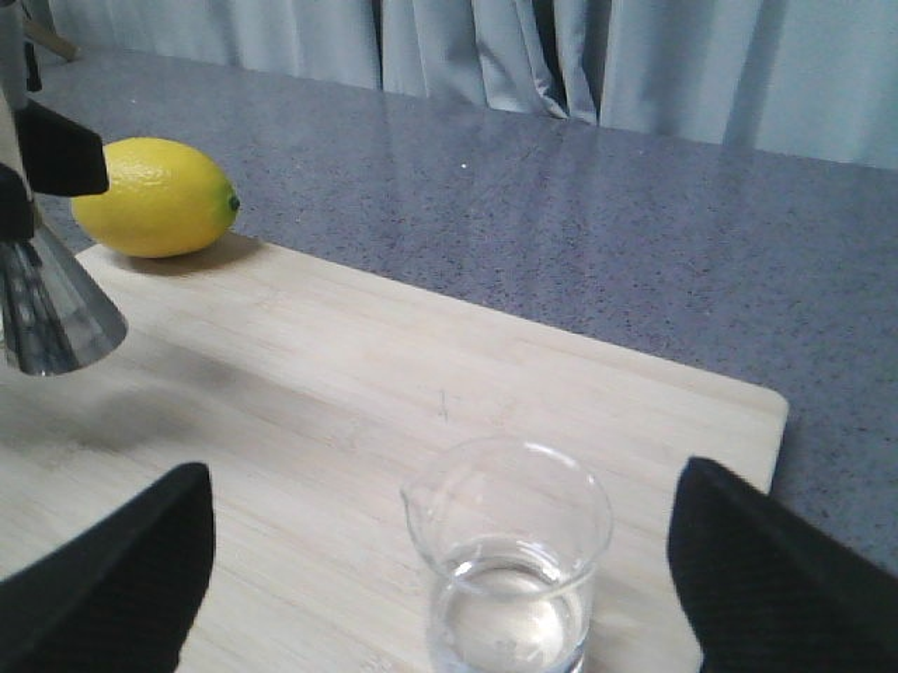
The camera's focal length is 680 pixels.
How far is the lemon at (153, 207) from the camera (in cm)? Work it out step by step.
Actual span: about 6.5 cm
Endpoints: (130, 254), (185, 145)
Span in the image = sqrt((185 - 130)^2 + (254 - 145)^2) = 122 px
Depth = focal length * actual span / span in the image = 680 * 6.5 / 122 = 36.2 cm
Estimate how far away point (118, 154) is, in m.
0.355
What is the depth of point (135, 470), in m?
0.259
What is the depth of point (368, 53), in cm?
69.8
